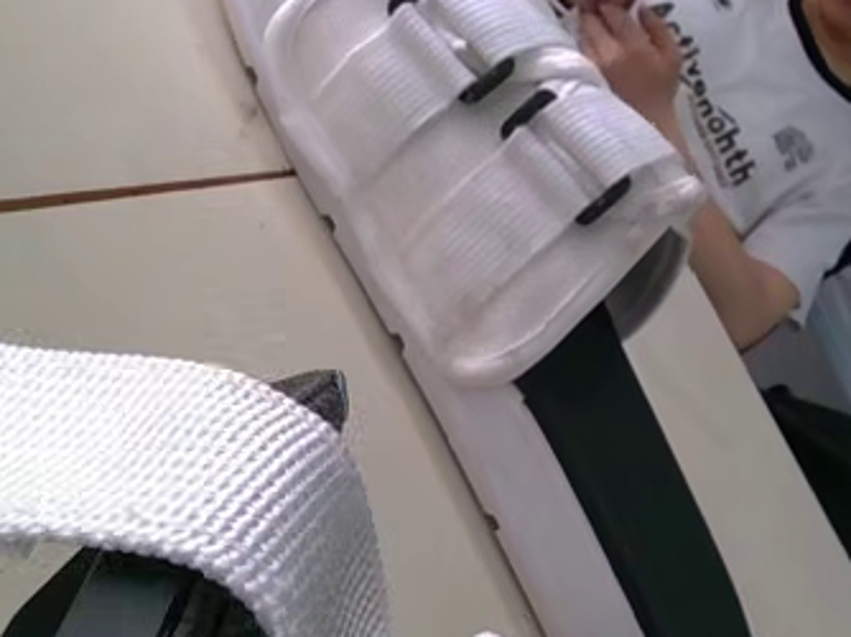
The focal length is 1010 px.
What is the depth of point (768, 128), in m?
1.091
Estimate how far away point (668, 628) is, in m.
0.246
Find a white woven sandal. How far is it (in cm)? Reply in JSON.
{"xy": [505, 207], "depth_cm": 23.9}
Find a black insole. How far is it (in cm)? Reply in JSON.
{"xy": [589, 406], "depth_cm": 26.9}
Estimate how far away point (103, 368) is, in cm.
7.8
